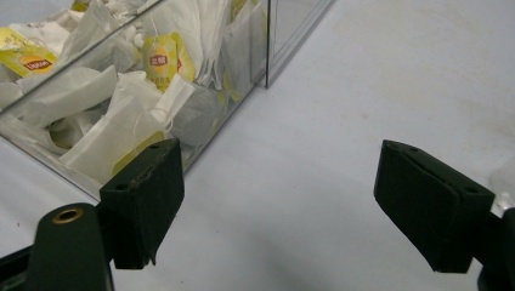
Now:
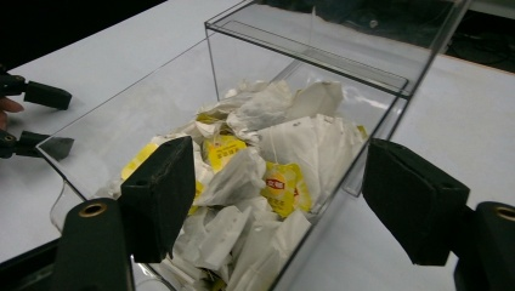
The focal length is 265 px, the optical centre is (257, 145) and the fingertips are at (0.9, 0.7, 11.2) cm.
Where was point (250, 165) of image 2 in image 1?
[118, 33]
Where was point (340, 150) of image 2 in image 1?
[221, 9]
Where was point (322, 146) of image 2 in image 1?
[205, 14]
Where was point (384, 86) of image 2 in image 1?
out of view
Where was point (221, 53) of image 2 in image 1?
out of view
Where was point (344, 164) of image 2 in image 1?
[226, 24]
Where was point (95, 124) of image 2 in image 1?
out of view
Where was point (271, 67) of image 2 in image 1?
out of view
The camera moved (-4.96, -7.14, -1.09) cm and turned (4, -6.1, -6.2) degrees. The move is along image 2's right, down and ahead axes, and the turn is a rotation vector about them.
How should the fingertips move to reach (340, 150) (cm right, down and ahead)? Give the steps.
Same point in image 1: (221, 9)
Lens distortion: small
Corrected for the turn = (221, 9) rotated by (-4, 6.1, 6.2) degrees = (263, 31)
Shift in y = 31 - 150 = -119 px
Pixels from centre = 31 - 145 = -114 px
Depth = (focal length * move down - pixels from centre * move ahead) / shift = (265 * (-7.14) - (-114) * (-1.09)) / (-119) = (-1892.1 - 124.26) / (-119) = -2016.36 / (-119) = 16.9 cm
Right of the camera = (x - centre x) * depth / focal length = (340 - 257) * 16.9 / 265 = 5.3 cm
Down from the camera = (y - centre y) * depth / focal length = (150 - 145) * 16.9 / 265 = 0.3 cm
Offset = (right, down, depth) - fingertips = (5.3, 0.3, 16.9) - (0.9, 0.7, 11.2) = (4.4, -0.4, 5.7) cm
Would the fingertips close on that exact spot? no
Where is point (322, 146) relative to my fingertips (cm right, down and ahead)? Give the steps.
Same point in image 1: (205, 14)
Lens distortion: small
Corrected for the turn = (205, 14) rotated by (-4, 6.1, 6.2) degrees = (248, 35)
Shift in y = 35 - 146 = -111 px
Pixels from centre = 35 - 145 = -110 px
Depth = (focal length * move down - pixels from centre * move ahead) / shift = (265 * (-7.14) - (-110) * (-1.09)) / (-111) = (-1892.1 - 119.9) / (-111) = -2012 / (-111) = 18.1 cm
Right of the camera = (x - centre x) * depth / focal length = (322 - 257) * 18.1 / 265 = 4.4 cm
Down from the camera = (y - centre y) * depth / focal length = (146 - 145) * 18.1 / 265 = 0.1 cm
Offset = (right, down, depth) - fingertips = (4.4, 0.1, 18.1) - (0.9, 0.7, 11.2) = (3.5, -0.6, 6.9) cm
Would the fingertips close on that exact spot? no
